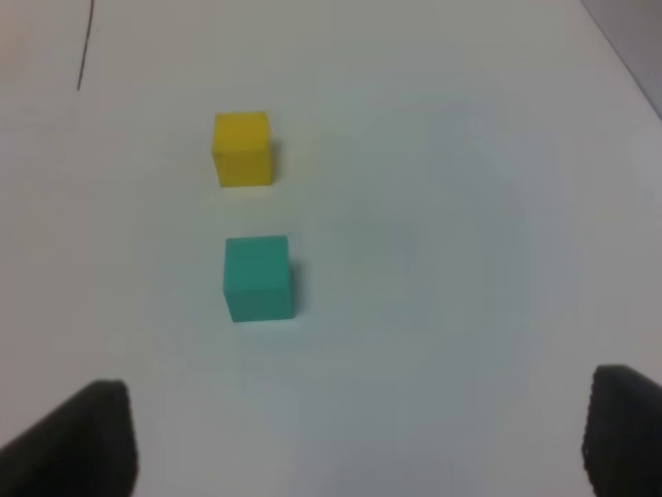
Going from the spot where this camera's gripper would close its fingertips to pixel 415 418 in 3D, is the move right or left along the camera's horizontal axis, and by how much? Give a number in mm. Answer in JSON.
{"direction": "right", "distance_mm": 45}

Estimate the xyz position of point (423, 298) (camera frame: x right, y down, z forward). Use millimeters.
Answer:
(59, 32, 415)

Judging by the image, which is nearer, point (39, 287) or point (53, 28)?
point (39, 287)

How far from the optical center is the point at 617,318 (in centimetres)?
40.5

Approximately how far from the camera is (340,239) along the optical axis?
44.7 centimetres

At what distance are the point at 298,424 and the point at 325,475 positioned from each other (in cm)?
3.3

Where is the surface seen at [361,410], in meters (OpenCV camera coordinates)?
(0.016, 0.093, 0.366)

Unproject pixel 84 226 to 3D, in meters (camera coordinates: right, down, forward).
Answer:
(-0.178, -0.017, 0.454)

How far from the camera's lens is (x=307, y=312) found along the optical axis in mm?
408

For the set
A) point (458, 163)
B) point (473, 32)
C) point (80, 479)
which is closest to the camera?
point (80, 479)

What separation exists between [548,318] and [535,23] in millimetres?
342

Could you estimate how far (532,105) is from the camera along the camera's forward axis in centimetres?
53.8

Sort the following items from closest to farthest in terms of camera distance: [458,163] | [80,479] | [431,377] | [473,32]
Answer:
[80,479], [431,377], [458,163], [473,32]

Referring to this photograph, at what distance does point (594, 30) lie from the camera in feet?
1.997

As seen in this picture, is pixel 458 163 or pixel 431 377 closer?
pixel 431 377

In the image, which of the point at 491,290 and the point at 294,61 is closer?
the point at 491,290

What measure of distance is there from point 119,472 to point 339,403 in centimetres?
26.4

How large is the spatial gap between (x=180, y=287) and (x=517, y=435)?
229mm

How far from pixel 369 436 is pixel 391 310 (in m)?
0.086

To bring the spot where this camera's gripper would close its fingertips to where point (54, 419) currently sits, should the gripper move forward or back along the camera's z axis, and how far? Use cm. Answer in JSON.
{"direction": "back", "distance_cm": 2.1}

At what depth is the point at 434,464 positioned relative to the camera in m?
0.346

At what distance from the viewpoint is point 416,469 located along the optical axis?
344 millimetres

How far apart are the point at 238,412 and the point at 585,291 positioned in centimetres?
23.7

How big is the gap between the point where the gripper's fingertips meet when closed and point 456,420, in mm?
260

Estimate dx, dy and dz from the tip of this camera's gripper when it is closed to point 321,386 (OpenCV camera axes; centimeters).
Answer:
(-1.0, 5.2, 25.5)

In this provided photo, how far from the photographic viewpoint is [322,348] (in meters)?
0.391

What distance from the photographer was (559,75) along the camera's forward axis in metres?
0.563
